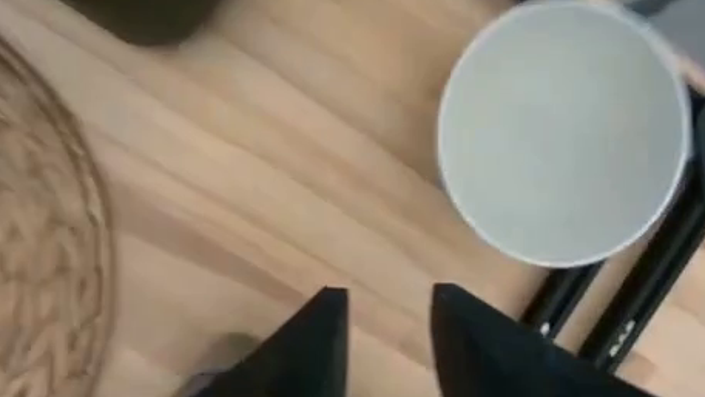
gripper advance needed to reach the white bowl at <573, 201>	196mm
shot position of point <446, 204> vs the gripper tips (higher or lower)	higher
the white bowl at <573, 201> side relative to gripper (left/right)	right
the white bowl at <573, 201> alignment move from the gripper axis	right by 126mm, down by 47mm
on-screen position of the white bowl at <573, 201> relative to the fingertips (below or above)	above
